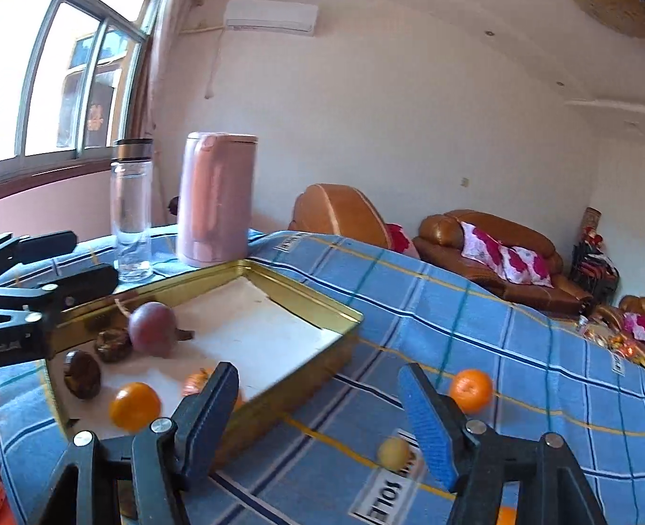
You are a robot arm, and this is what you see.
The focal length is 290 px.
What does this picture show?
Robot grippers reach over a table with a blue checked cloth, where a shallow gold-rimmed box holds several round items, in a room with brown sofas.
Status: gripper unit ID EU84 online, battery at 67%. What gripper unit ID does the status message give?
EU84
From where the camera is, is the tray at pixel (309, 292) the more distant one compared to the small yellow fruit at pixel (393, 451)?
Yes.
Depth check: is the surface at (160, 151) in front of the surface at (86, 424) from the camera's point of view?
No.
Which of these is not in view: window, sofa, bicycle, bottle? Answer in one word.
Bicycle
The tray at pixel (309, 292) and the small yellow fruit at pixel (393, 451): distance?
Close to 8.1 inches.
